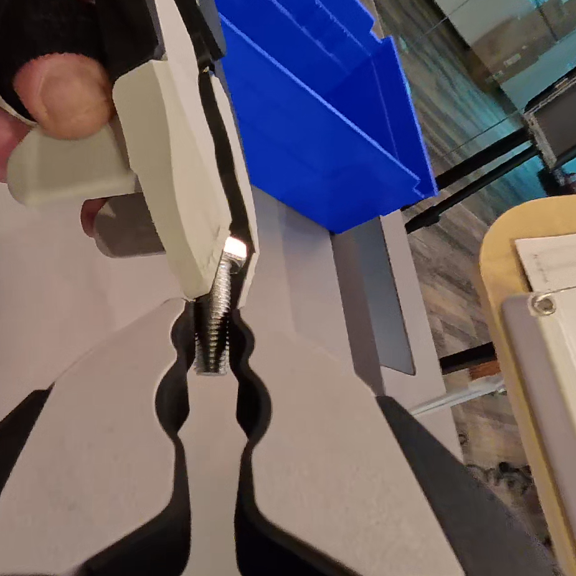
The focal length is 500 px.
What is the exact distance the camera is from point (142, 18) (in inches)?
4.77

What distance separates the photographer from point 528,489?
284.2 centimetres

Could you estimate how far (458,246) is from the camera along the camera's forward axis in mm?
3590

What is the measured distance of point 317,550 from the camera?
66 millimetres

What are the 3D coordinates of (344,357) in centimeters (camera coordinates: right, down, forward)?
(4.6, 6.4, 45.8)

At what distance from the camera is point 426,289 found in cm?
285.7

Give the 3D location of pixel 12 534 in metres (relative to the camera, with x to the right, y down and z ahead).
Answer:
(-0.038, 0.034, 0.061)

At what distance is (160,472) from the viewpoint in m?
0.074

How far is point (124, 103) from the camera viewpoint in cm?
12.3

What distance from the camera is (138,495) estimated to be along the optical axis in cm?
6.9

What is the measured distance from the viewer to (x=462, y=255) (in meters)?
3.570

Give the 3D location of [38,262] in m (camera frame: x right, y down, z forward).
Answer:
(-0.137, -0.013, 0.257)
